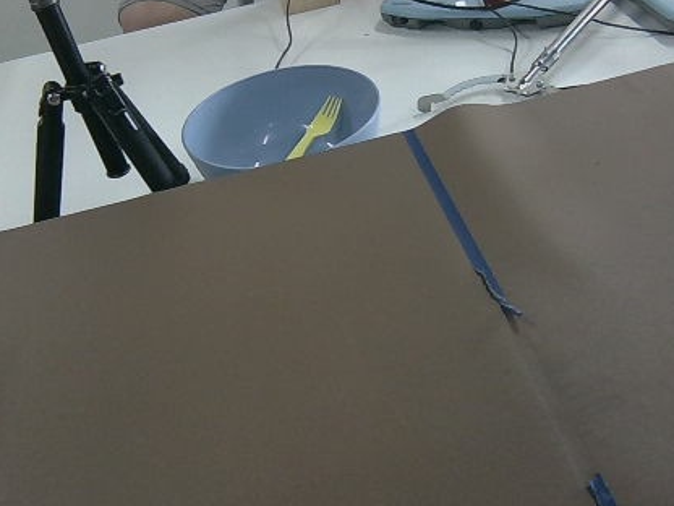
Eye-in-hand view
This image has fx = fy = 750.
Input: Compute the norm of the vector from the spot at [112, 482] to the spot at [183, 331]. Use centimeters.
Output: 11.2 cm
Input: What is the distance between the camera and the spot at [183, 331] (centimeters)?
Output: 50.6 cm
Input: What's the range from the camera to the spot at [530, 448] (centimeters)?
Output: 39.2 cm
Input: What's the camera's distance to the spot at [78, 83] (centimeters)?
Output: 64.1 cm
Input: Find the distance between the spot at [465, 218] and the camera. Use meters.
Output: 0.543 m
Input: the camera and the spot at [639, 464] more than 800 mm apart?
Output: nope
